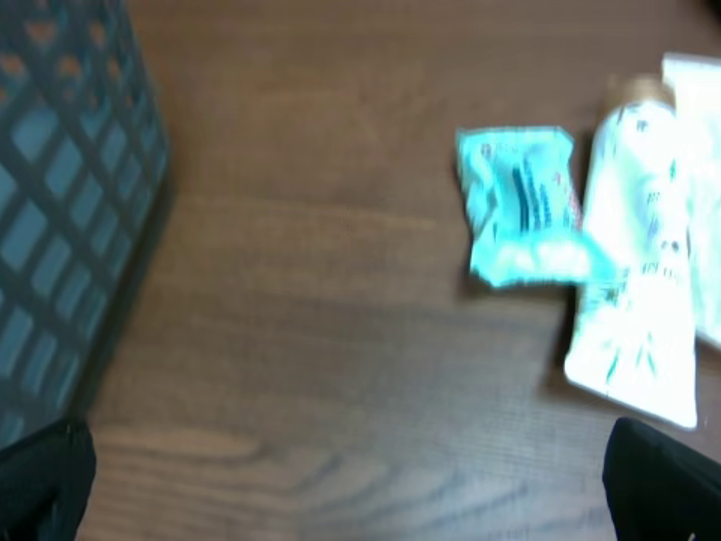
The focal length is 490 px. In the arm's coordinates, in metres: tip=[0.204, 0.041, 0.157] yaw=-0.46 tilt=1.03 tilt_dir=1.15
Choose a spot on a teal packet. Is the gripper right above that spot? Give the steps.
Teal packet: at (535, 248)
Spot straight below the gripper: (360, 527)
Offset right in the image ~ 0.101 m
Offset up in the image ~ 0.136 m
Image right, in the arm's axes = (cos(yaw), sin(yaw)) = (cos(-0.46), sin(-0.46)) = (0.896, -0.444)
Image up, in the arm's axes = (-sin(yaw), cos(yaw)) = (0.444, 0.896)
Move = offset right * image right + offset up * image up = 0.101 * (0.896, -0.444) + 0.136 * (0.444, 0.896) = (0.151, 0.077) m
Goal = tip + move = (0.204, 0.041) + (0.151, 0.077) = (0.355, 0.118) m
Distance to move = sqrt(0.151**2 + 0.077**2) = 0.169 m
Lined up (within 0.02 m)? 0.169 >= 0.02, so no
